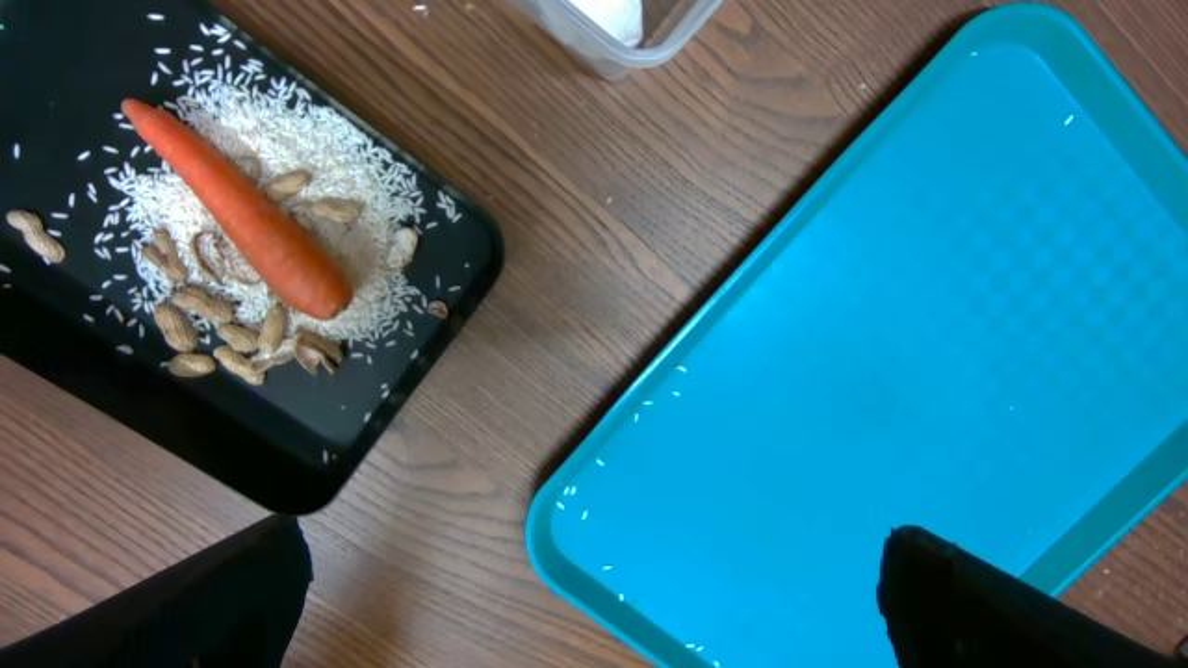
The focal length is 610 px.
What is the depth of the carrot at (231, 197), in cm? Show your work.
True span ~ 13.2 cm
Opposite edges: (145, 104), (338, 313)
Span in the image = sqrt((338 - 145)**2 + (313 - 104)**2) = 284 px
Depth = focal length * true span / span in the image = 610 * 13.2 / 284 = 28.4 cm
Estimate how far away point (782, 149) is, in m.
0.32
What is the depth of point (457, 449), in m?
0.34
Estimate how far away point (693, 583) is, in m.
0.37
